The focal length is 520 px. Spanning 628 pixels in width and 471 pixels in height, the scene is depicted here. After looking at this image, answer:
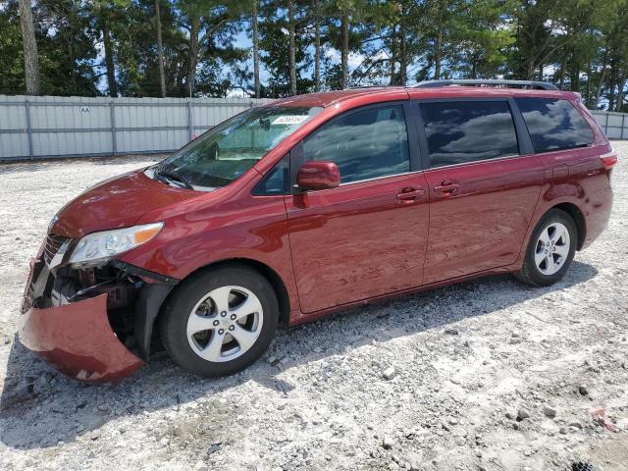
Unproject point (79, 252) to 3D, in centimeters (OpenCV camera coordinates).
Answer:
(-132, 10, 295)

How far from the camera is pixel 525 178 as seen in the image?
437 centimetres

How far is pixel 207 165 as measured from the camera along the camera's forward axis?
3.70 meters

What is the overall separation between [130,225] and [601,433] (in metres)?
2.79

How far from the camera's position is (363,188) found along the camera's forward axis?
3.61 meters

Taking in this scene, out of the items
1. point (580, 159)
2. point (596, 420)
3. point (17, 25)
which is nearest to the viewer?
point (596, 420)

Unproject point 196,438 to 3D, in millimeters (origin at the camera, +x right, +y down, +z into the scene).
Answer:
(-607, 1049, 2717)

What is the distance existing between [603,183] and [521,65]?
41.8 m

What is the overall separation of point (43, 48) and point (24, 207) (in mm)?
24489

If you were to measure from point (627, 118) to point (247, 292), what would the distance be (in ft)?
132

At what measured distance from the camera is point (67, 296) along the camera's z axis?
2904mm

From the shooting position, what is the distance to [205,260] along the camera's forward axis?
3012mm

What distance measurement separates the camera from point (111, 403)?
3.02m

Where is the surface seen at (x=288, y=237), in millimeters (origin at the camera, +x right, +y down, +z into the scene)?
(-158, 15, 3303)

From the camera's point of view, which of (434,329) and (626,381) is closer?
(626,381)

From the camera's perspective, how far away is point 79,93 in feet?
96.8

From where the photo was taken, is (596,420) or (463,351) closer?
(596,420)

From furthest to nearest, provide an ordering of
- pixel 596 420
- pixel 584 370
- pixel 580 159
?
pixel 580 159
pixel 584 370
pixel 596 420

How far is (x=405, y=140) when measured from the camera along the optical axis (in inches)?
151

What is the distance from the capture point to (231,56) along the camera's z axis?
33688 mm

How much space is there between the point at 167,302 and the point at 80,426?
2.57ft

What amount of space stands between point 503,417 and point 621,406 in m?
0.71
